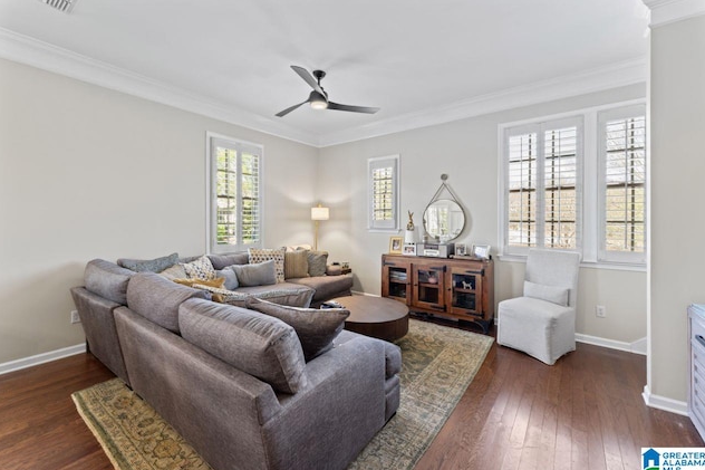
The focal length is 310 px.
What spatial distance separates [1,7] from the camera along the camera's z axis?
7.83 feet

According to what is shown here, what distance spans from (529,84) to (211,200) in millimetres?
4325

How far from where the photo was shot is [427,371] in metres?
2.80

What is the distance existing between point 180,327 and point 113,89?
3.16 metres

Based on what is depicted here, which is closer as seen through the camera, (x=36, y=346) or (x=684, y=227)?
(x=684, y=227)

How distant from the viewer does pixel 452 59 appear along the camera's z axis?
316 centimetres

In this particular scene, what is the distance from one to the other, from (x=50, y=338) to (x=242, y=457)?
3.01 m

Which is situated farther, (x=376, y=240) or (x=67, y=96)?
(x=376, y=240)

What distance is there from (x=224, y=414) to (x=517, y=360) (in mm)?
2790

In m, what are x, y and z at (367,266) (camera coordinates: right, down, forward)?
(0.26, 0.54, 5.35)

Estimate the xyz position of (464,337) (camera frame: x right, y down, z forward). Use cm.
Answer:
(130, 119, 359)

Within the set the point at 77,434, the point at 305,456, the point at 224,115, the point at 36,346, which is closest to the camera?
the point at 305,456

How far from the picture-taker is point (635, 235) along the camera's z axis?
3266 mm

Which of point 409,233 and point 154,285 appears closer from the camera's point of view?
point 154,285

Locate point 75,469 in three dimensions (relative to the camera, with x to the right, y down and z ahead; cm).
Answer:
(-153, 129, 171)

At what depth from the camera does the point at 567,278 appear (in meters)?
3.36

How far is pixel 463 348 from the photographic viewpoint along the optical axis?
10.8ft

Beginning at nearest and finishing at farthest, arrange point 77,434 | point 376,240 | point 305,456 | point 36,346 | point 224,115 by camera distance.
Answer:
1. point 305,456
2. point 77,434
3. point 36,346
4. point 224,115
5. point 376,240

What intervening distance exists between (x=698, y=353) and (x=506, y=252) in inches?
83.4

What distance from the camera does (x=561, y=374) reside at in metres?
2.77

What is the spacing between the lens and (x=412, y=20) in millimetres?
2553

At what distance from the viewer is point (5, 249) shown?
2.77 m

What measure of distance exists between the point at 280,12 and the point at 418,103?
2374mm
